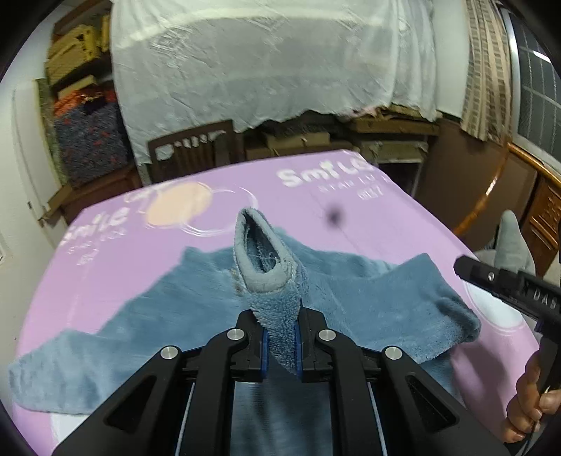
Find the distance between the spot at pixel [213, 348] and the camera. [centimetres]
6.7 cm
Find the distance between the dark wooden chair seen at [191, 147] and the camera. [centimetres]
84.9 cm
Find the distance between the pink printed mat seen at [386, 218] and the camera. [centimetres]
35.0 cm
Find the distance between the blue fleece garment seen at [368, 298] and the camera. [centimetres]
17.4 cm
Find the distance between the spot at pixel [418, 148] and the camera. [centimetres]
115.3 cm
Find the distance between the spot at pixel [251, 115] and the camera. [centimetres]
89.3 cm
